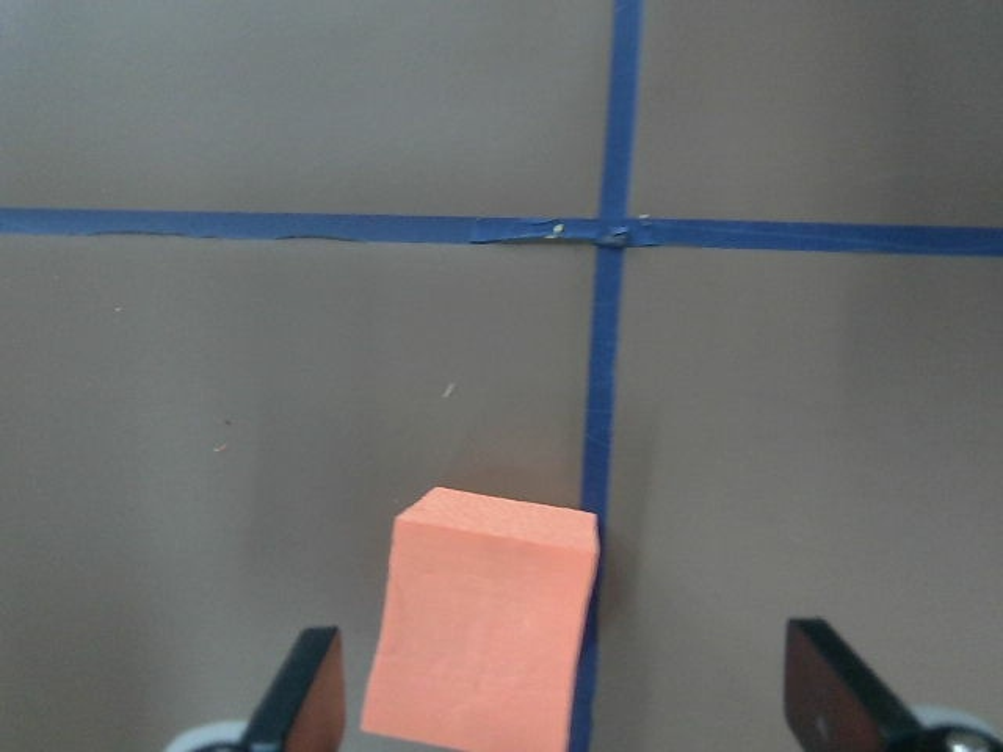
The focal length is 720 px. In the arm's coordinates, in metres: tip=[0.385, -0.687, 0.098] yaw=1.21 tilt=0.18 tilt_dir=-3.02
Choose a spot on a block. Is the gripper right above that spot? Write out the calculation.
Block: pixel (561, 668)
Spot straight below the gripper: (562, 595)
Error right in the picture ≈ -0.001 m
Error up in the picture ≈ -0.021 m
Picture right, in the arm's axes = (cos(yaw), sin(yaw)) = (cos(1.21), sin(1.21)) = (0.353, 0.936)
Picture up, in the arm's axes = (-sin(yaw), cos(yaw)) = (-0.936, 0.353)
Move = error right × picture right + error up × picture up = -0.001 × (0.353, 0.936) + (-0.021) × (-0.936, 0.353) = (0.019, -0.008) m
New position = tip + move = (0.385, -0.687) + (0.019, -0.008) = (0.404, -0.695) m
Length of the move = √(0.019² + (-0.008)²) = 0.021 m
Lined up (within 0.02 m)? 0.021 ≥ 0.02, so no
